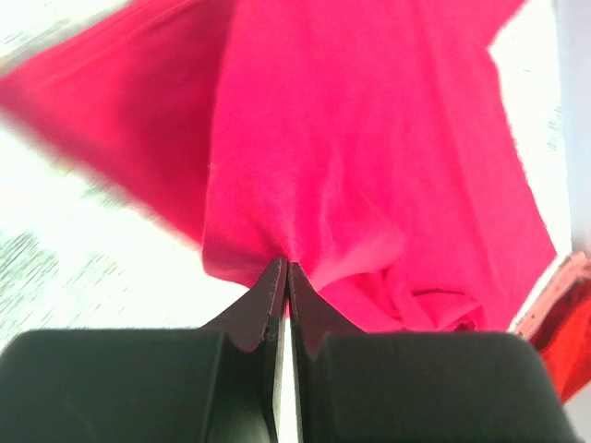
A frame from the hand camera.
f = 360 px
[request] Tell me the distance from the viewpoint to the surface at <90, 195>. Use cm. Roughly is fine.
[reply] Approximately 20cm.
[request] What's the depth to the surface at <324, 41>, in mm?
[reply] Its depth is about 245mm.
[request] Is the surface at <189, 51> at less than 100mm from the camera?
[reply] no
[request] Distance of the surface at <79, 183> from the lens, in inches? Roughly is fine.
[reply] Around 8in.
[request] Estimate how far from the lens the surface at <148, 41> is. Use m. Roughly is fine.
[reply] It's about 0.19m away.
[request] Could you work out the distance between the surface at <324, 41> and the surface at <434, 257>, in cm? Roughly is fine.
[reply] Somewhere around 26cm.
